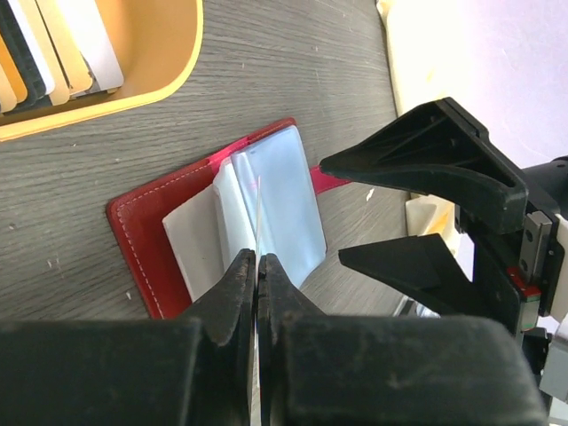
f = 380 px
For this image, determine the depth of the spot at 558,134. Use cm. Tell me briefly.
Measured from the camera, the spot at 558,134 is 59.1 centimeters away.
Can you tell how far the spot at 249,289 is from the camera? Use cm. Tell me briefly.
The spot at 249,289 sits 10.3 centimeters from the camera.
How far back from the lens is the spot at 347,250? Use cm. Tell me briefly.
The spot at 347,250 sits 29.7 centimeters from the camera.
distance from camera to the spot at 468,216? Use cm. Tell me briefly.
The camera is separated from the spot at 468,216 by 25.2 centimeters.
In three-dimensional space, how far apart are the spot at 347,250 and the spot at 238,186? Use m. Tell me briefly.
As the crow flies, the spot at 347,250 to the spot at 238,186 is 0.129 meters.
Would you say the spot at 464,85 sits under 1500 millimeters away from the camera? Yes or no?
Yes.
